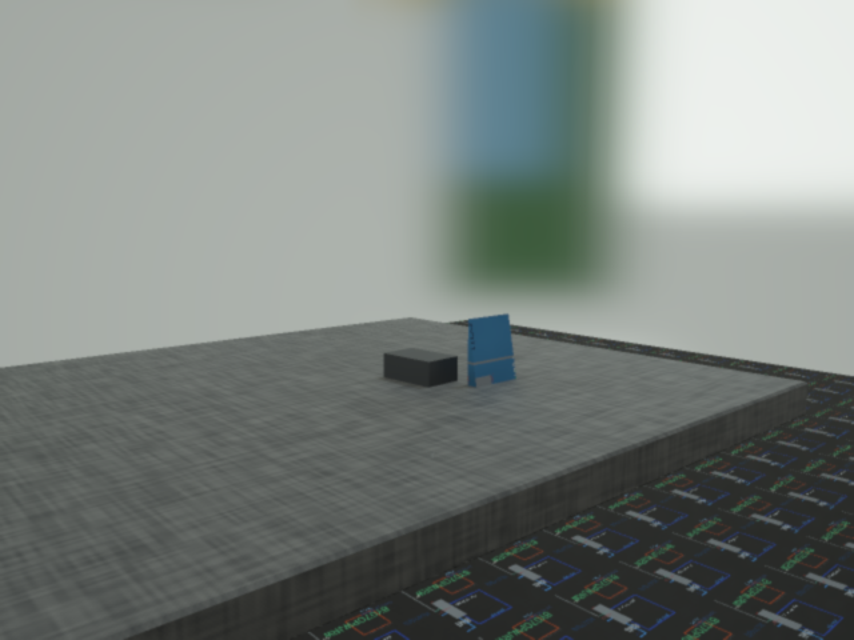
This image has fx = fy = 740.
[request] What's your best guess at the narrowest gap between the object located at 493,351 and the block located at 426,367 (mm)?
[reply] 17 mm
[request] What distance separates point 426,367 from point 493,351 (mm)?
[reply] 59 mm
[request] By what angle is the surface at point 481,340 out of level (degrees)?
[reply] 79°
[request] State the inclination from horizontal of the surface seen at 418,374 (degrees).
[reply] 90°
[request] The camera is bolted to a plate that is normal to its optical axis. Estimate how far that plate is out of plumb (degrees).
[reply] 8°
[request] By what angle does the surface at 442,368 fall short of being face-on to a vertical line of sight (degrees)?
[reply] 90°
